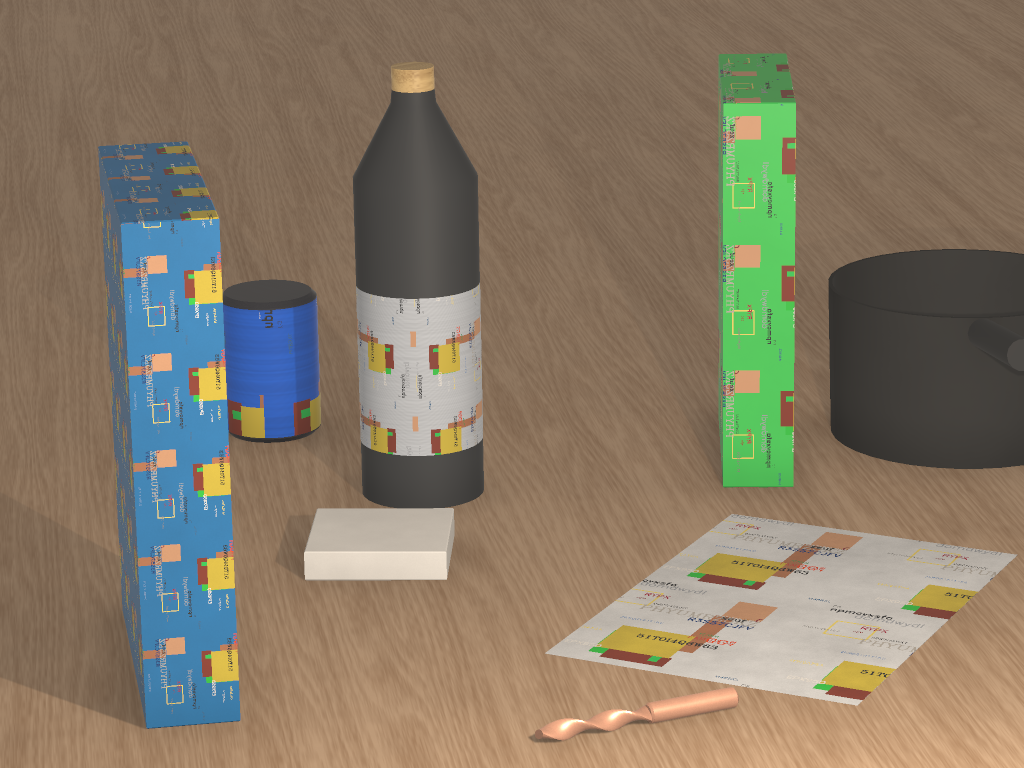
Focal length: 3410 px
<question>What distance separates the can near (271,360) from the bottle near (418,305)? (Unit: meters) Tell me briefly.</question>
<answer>0.21m or so.</answer>
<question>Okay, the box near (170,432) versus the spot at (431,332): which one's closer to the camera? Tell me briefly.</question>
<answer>I'd say the box near (170,432).</answer>
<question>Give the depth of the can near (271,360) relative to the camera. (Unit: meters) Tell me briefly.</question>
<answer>It's 2.55m away.</answer>
